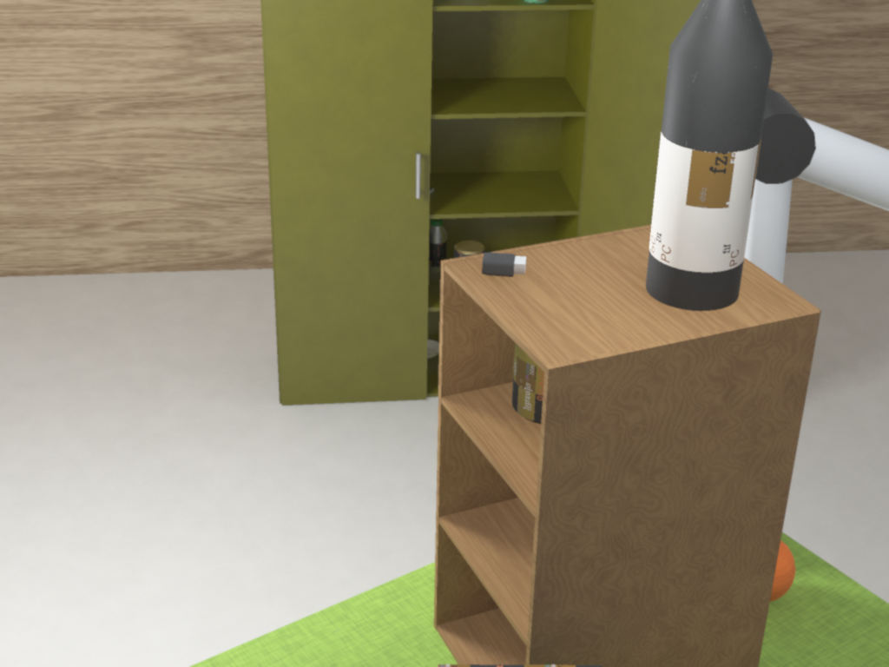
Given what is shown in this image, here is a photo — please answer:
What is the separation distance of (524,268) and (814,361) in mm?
2379

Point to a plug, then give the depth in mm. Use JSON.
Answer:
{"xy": [503, 264], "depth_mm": 1270}

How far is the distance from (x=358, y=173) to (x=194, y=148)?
905 mm

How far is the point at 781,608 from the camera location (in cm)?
157.1

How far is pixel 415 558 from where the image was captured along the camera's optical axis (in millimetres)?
2724

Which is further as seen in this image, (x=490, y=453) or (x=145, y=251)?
(x=145, y=251)

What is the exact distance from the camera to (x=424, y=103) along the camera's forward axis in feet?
9.509

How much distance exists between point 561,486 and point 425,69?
5.967 feet

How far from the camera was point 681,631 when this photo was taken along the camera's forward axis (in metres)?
1.354

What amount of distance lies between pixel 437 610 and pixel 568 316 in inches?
18.26

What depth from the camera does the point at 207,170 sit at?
372.9cm

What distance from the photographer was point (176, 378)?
3.336 m

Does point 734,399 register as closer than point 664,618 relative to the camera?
Yes

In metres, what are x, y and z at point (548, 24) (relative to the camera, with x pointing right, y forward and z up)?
(0.244, 3.120, 0.726)

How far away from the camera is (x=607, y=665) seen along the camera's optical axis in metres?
1.330

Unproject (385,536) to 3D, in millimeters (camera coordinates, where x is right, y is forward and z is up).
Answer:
(-123, 2786, -426)

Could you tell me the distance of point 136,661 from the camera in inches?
96.18

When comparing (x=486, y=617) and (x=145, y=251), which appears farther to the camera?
(x=145, y=251)
